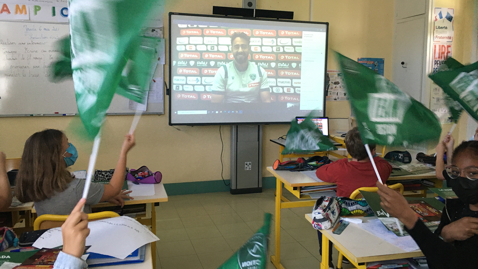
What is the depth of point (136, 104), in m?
4.320
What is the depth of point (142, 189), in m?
2.461
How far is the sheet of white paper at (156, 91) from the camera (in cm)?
441.8
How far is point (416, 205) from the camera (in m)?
1.737
